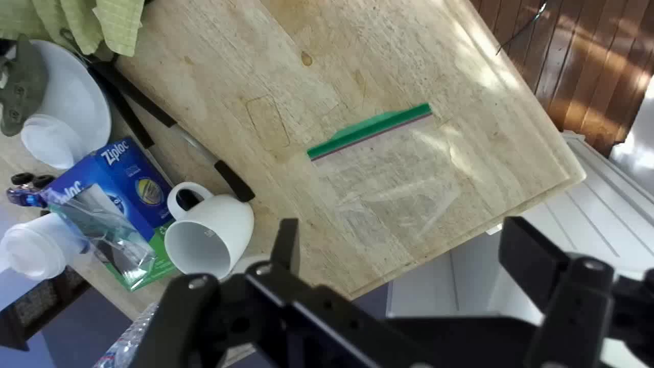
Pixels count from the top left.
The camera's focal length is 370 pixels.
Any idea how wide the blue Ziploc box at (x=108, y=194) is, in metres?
For the blue Ziploc box at (x=108, y=194), the width is 0.137 m.

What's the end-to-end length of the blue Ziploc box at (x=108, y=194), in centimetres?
The physical length of the blue Ziploc box at (x=108, y=194) comes to roughly 19.6 cm.

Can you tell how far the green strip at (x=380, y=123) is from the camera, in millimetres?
The camera is separated from the green strip at (x=380, y=123) by 468 mm.

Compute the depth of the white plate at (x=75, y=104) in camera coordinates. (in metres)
The distance between the lens and the white plate at (x=75, y=104) is 0.536 m.

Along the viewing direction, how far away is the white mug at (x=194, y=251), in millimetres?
Seen from the camera, the white mug at (x=194, y=251) lies at a depth of 516 mm.

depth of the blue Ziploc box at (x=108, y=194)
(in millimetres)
The estimated depth of the blue Ziploc box at (x=108, y=194) from the camera is 503 mm.

